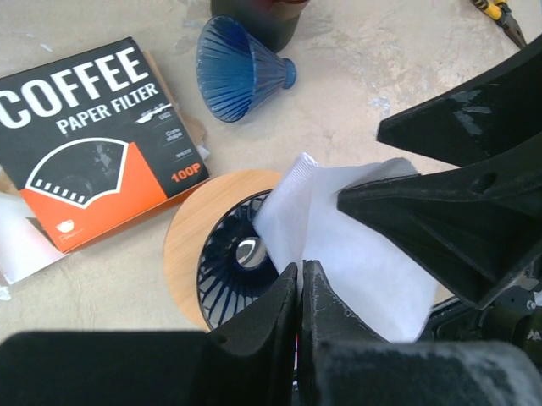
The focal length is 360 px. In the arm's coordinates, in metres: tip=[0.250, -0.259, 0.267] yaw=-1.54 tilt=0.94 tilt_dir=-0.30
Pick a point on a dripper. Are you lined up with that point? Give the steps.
Dripper: at (231, 261)
Going straight down, the gripper lands at: (244, 244)
Offset right in the image ≈ -0.009 m
Offset up in the image ≈ -0.011 m
Image right, in the arm's axes = (cos(yaw), sin(yaw)) = (cos(-1.54), sin(-1.54)) = (0.031, -1.000)
Image up, in the arm's axes = (-sin(yaw), cos(yaw)) = (1.000, 0.031)
Move = offset right · image right + offset up · image up = -0.009 · (0.031, -1.000) + (-0.011) · (1.000, 0.031) = (-0.011, 0.009) m
Goal = tip + move = (0.250, -0.259) + (-0.011, 0.009) = (0.239, -0.250) m
Length of the move = √((-0.011)² + 0.009²) = 0.014 m
Lined up (within 0.02 m)? 0.014 < 0.02, so yes
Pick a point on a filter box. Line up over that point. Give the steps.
Filter box: at (87, 144)
Going straight down, the gripper lands at: (244, 244)
Offset right in the image ≈ -0.109 m
Offset up in the image ≈ 0.077 m
Image right, in the arm's axes = (cos(yaw), sin(yaw)) = (cos(-1.54), sin(-1.54)) = (0.031, -1.000)
Image up, in the arm's axes = (-sin(yaw), cos(yaw)) = (1.000, 0.031)
Move = offset right · image right + offset up · image up = -0.109 · (0.031, -1.000) + 0.077 · (1.000, 0.031) = (0.074, 0.111) m
Goal = tip + move = (0.250, -0.259) + (0.074, 0.111) = (0.324, -0.148) m
Length of the move = √(0.074² + 0.111²) = 0.133 m
Lined up to begin with (within 0.02 m)? 0.133 ≥ 0.02, so no
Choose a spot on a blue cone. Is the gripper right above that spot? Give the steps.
Blue cone: at (235, 55)
Going straight down, the gripper lands at: (244, 244)
Offset right in the image ≈ 0.014 m (measured in the arm's xy plane; from this camera angle, the point appears left of the landing spot)
Offset up in the image ≈ 0.186 m
Image right, in the arm's axes = (cos(yaw), sin(yaw)) = (cos(-1.54), sin(-1.54)) = (0.031, -1.000)
Image up, in the arm's axes = (-sin(yaw), cos(yaw)) = (1.000, 0.031)
Move = offset right · image right + offset up · image up = 0.014 · (0.031, -1.000) + 0.186 · (1.000, 0.031) = (0.186, -0.008) m
Goal = tip + move = (0.250, -0.259) + (0.186, -0.008) = (0.436, -0.267) m
Length of the move = √(0.186² + (-0.008)²) = 0.186 m
Lined up (within 0.02 m)? 0.186 ≥ 0.02, so no
